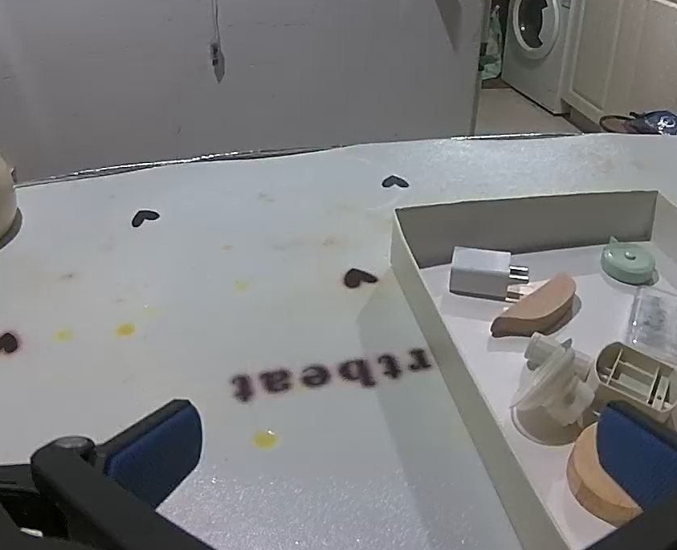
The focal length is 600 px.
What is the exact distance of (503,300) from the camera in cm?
46.3

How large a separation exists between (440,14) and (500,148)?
2.164ft

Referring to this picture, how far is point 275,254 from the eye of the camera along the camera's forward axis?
1.700ft

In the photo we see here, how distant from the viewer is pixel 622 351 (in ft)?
1.245

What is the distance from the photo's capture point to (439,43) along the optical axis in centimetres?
126.0

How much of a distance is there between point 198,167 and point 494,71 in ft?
10.036

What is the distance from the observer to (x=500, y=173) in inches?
25.76

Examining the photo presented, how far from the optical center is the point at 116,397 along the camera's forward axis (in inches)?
14.91

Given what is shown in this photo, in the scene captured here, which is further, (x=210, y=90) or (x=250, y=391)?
(x=210, y=90)

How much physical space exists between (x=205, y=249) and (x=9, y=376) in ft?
0.681

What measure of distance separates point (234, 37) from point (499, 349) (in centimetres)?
98.4

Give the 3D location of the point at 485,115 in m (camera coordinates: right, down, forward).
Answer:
(0.719, -0.793, 2.830)

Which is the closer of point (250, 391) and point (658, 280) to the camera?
point (250, 391)

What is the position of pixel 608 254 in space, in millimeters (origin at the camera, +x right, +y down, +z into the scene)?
(239, -17, 494)

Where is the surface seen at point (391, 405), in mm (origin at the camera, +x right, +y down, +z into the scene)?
(33, 84, 379)

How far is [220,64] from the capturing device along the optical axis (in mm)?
1192

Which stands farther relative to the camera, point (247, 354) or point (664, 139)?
point (664, 139)

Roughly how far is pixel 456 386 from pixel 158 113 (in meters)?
1.056

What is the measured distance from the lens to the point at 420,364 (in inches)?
16.13

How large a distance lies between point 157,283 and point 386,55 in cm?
94.4

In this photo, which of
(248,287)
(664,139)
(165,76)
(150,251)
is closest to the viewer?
(248,287)

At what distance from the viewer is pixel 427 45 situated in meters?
1.258

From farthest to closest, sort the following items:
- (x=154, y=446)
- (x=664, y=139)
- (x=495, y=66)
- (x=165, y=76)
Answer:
(x=495, y=66) > (x=165, y=76) > (x=664, y=139) > (x=154, y=446)
